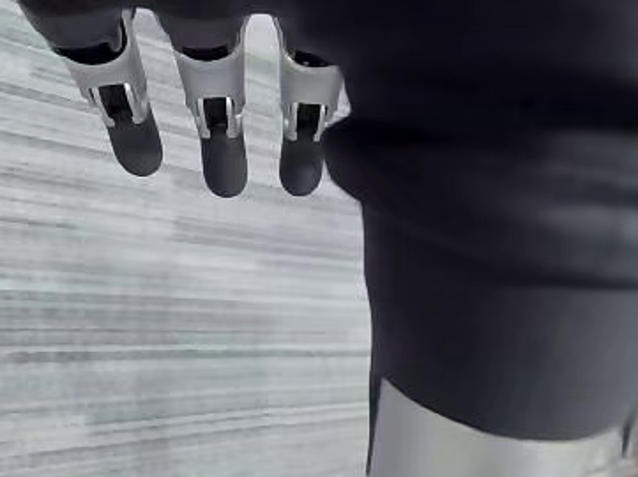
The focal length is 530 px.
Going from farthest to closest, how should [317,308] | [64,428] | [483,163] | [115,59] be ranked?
1. [317,308]
2. [64,428]
3. [115,59]
4. [483,163]

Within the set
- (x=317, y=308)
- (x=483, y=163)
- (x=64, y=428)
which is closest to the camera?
(x=483, y=163)

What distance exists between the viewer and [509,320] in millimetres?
63

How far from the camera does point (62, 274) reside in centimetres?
59.5

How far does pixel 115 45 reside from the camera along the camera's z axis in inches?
5.05

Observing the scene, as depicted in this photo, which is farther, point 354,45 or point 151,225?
point 151,225

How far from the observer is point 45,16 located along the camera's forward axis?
0.099m

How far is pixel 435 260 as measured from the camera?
0.063 meters

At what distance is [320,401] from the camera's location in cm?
78.2

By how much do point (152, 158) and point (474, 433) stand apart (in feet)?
0.450

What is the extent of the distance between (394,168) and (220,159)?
12.9cm

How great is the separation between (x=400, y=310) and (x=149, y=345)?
2.043ft

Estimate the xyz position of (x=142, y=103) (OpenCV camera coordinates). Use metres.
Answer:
(-0.051, -0.039, 0.158)

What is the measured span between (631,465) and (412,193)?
5.270ft

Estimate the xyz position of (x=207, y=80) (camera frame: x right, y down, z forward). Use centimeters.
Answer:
(-3.1, -4.4, 15.1)

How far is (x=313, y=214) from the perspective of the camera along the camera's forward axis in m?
0.821

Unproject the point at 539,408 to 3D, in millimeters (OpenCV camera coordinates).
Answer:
(28, 22, 67)

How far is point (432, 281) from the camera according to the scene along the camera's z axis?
0.211ft

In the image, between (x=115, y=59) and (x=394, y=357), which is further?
(x=115, y=59)

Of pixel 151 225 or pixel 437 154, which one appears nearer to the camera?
pixel 437 154

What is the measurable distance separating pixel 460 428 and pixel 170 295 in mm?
632

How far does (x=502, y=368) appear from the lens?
0.214 feet

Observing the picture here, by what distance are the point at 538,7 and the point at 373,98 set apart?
0.77 inches
